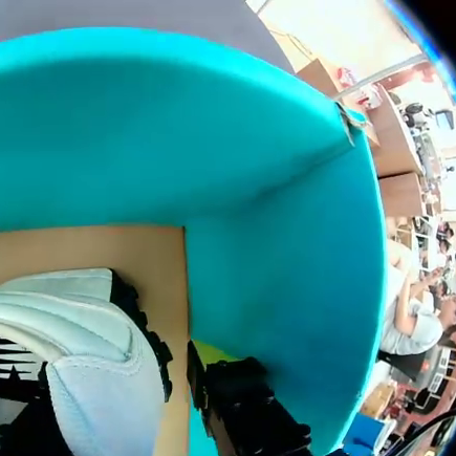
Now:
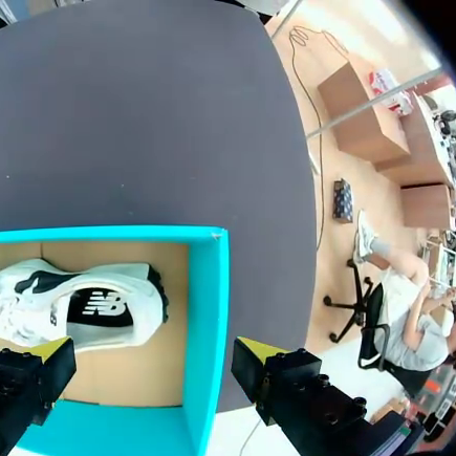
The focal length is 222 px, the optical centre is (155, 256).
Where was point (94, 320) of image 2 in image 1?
[13, 389]
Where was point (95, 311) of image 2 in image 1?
[13, 373]
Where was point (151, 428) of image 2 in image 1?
out of view
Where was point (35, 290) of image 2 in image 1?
out of view
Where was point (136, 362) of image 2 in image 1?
hidden
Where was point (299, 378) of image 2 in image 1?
on the gripper
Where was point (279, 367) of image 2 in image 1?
on the gripper
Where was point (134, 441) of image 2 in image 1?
out of view
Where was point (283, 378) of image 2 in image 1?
on the gripper
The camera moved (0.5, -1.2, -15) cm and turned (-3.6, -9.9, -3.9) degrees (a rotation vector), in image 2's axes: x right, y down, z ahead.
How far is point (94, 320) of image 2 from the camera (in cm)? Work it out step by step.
Same point in image 1: (13, 389)
Lens distortion: too large to triangulate
Depth ≈ 26.2 cm
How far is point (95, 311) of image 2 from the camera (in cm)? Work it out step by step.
Same point in image 1: (13, 373)
Lens distortion: too large to triangulate
Depth ≈ 26.3 cm
